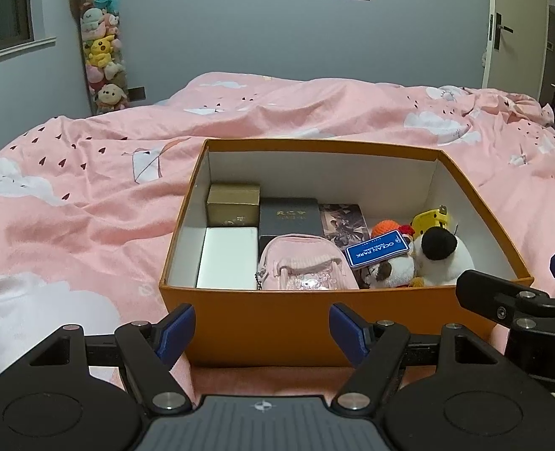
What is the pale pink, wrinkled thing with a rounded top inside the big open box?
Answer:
A small pink fabric bag
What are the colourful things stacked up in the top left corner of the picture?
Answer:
Stuffed animals
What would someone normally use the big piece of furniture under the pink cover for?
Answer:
It is normally used for sleeping or resting on.
Which is the closer of the two, the spot at pixel (397, 112) or the bed near (51, 227)?
Answer:
bed near (51, 227)
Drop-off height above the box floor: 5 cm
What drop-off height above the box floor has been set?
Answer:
The drop-off height is set to 5 cm above the box floor.
